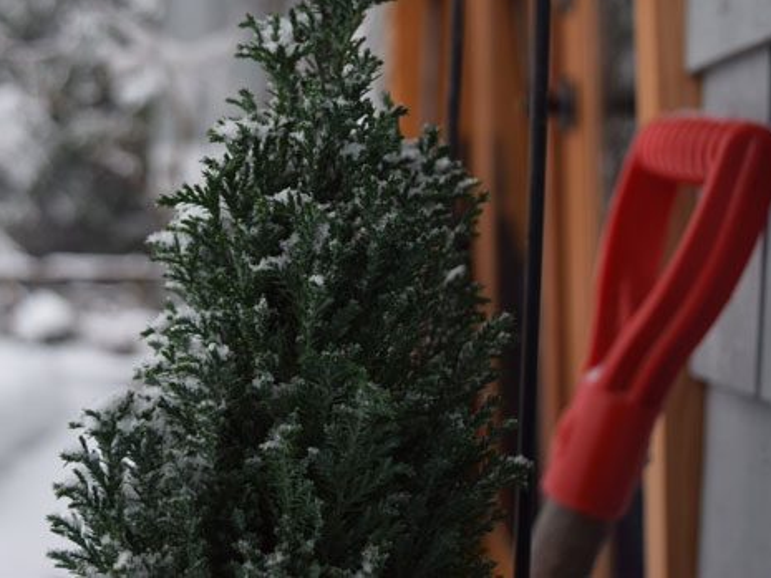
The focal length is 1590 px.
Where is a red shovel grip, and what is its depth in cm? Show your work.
Position in the image: (659, 300)
Opposite edges: (576, 509), (725, 121)
Size in the image = √((725 − 576)² + (509 − 121)²) = 416 px
Actual size ≈ 21.0 cm
Distance = focal length × actual size / size in the image = 1590 × 21.0 / 416 = 80.3 cm
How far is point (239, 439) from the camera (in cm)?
72.4
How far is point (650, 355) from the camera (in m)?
0.80
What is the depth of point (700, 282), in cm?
79.2
